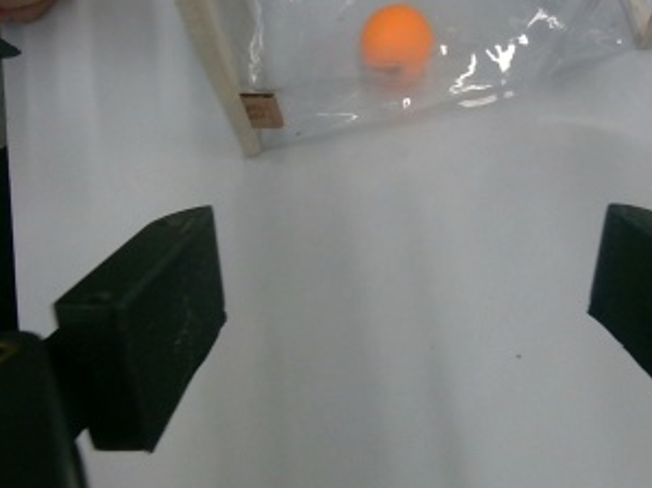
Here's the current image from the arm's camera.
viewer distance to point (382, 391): 25.8 centimeters.
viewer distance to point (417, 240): 26.7 centimeters.
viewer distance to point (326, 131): 28.9 centimeters.
